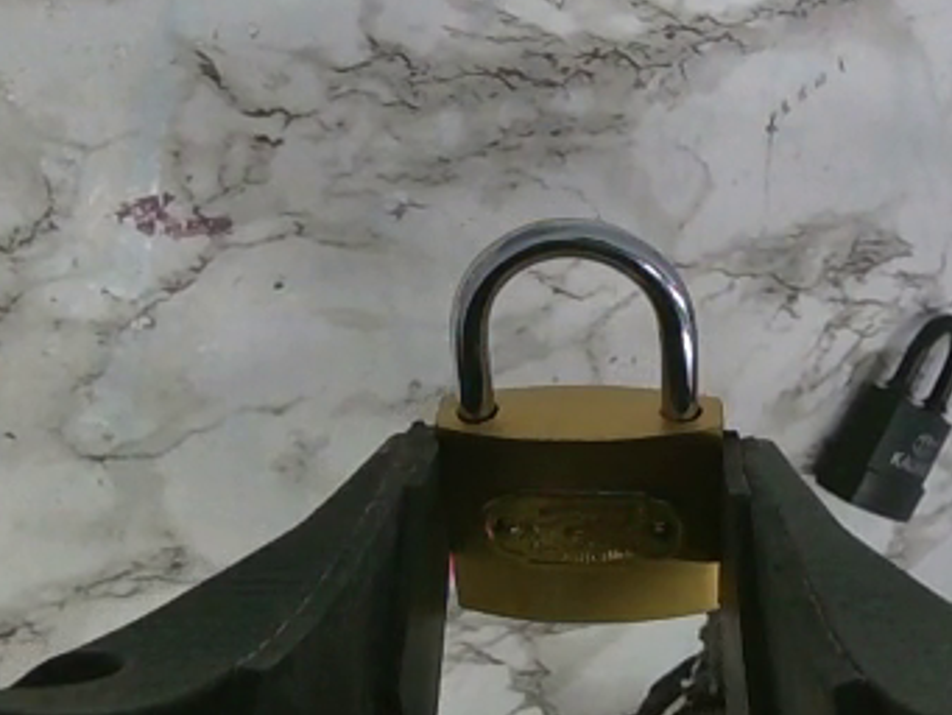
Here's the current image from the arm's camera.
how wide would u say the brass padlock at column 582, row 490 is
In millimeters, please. The width of the brass padlock at column 582, row 490 is 36 mm.
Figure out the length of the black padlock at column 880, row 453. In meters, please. Judging from the image, the black padlock at column 880, row 453 is about 0.088 m long.
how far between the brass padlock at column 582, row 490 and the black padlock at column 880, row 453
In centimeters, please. The vector from the brass padlock at column 582, row 490 to the black padlock at column 880, row 453 has a length of 32.4 cm.
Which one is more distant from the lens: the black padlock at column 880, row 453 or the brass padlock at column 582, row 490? Depth comparison of the black padlock at column 880, row 453 and the brass padlock at column 582, row 490: the farther is the black padlock.
